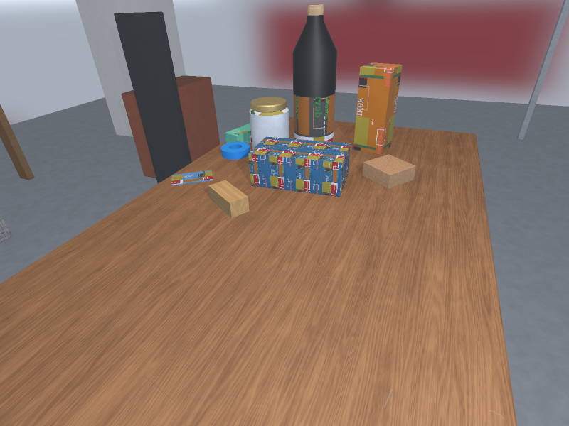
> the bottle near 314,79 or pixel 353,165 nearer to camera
the bottle near 314,79
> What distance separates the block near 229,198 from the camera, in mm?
589 mm
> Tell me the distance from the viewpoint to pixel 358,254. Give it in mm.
496 mm
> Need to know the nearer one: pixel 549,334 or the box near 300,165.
the box near 300,165
